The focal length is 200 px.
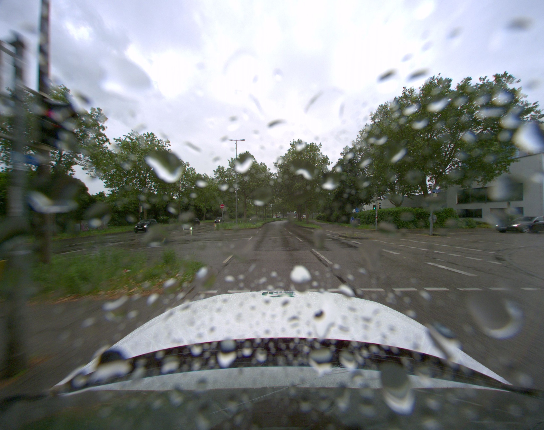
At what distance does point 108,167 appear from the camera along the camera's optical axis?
2102 cm

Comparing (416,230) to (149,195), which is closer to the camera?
(416,230)

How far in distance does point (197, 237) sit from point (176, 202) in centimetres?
3626

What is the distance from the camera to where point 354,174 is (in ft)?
134

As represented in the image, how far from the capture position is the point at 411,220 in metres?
23.5

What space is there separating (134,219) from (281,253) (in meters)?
42.9

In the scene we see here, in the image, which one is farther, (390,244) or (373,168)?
(373,168)

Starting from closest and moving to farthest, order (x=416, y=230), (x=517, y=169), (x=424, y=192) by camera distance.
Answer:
(x=416, y=230)
(x=424, y=192)
(x=517, y=169)

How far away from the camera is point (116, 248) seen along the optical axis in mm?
6338

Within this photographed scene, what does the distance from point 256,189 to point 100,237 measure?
2105 cm

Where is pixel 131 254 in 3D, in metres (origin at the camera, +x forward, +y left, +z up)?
(6.23, 4.41, -1.23)

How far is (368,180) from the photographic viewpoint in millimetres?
30836

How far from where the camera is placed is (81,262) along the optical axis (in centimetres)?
528

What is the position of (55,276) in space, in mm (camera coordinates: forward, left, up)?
(4811, 5197, -1462)

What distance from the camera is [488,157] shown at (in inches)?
830

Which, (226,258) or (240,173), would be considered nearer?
(226,258)

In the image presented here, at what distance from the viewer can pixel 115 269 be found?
201 inches

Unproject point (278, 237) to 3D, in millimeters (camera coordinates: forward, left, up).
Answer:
(14726, -223, -1713)

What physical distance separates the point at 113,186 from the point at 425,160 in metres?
40.2

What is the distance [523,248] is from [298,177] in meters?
27.9

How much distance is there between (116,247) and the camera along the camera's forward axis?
6341mm

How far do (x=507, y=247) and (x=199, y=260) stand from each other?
1420 centimetres

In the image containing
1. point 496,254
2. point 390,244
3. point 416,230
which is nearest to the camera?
point 496,254
